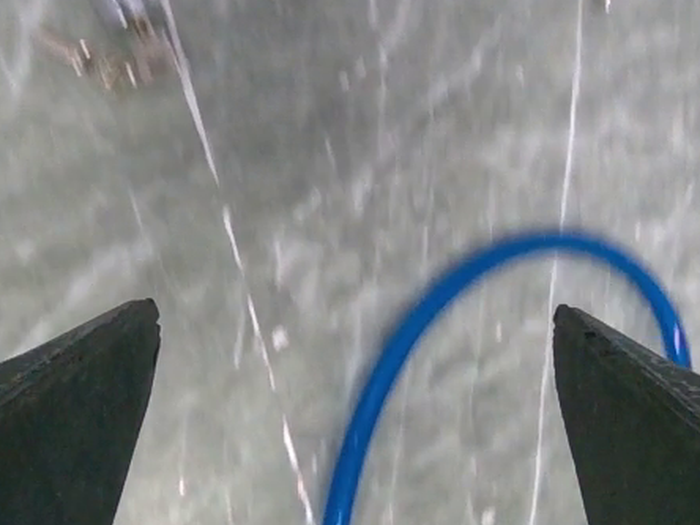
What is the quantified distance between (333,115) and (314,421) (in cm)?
14.2

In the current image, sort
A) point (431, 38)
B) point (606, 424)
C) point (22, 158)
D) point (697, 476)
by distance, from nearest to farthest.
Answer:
point (697, 476) → point (606, 424) → point (22, 158) → point (431, 38)

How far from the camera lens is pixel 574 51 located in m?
0.350

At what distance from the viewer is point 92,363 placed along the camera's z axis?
0.383ft

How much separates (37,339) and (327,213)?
5.23 inches

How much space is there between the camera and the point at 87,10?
285mm

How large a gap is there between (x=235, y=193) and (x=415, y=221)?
0.086m

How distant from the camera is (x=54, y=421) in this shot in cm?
10.4

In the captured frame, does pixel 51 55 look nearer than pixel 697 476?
No

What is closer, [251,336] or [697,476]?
[697,476]

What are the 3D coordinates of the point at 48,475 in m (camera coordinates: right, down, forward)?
(-0.045, 0.031, 0.103)

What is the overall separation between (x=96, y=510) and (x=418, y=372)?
8.80 inches

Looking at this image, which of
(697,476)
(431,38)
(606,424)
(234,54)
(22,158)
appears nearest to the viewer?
(697,476)

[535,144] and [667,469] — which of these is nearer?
[667,469]

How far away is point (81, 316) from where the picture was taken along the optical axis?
288 mm

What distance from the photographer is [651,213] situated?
367 millimetres

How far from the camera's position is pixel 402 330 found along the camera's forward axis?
31.7 centimetres

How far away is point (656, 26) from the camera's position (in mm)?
364

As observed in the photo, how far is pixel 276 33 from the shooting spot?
307 millimetres

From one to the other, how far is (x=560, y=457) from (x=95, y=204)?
0.851 feet

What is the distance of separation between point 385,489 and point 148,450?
0.111 meters

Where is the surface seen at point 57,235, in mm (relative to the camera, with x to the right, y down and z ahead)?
(-120, -11, 285)

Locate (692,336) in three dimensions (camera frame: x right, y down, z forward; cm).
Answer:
(19.4, 4.2, 37.7)
